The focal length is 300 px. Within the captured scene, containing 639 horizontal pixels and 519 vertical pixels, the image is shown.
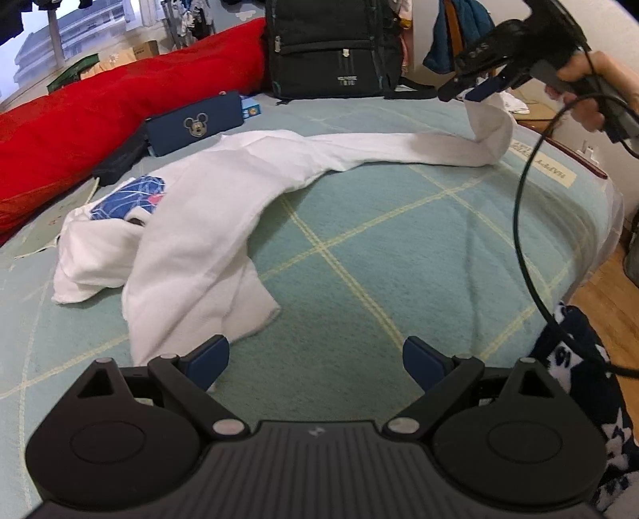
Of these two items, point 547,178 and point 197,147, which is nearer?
point 547,178

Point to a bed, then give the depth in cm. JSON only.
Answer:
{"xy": [399, 247], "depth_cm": 23.8}

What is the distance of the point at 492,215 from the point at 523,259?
0.209 ft

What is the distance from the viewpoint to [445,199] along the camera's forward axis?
0.282 meters

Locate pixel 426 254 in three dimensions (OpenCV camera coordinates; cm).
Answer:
(8.9, -1.3, 23.1)

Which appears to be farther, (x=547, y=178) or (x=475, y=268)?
(x=547, y=178)

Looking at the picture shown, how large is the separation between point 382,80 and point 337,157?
44.1 cm

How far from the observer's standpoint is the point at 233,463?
0.048 meters

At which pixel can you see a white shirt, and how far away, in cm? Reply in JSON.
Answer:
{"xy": [208, 223], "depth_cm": 19.1}

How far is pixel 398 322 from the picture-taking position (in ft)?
0.623

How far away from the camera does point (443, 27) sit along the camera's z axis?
0.846 m

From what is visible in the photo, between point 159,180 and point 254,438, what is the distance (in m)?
0.233

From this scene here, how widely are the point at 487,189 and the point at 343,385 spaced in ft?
0.908

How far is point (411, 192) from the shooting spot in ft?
0.956

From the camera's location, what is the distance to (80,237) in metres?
0.186

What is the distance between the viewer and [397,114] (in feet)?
1.636

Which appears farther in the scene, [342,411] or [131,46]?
[131,46]

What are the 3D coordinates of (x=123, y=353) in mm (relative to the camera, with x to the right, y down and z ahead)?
(-146, 63, 185)

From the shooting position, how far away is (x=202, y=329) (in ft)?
0.625
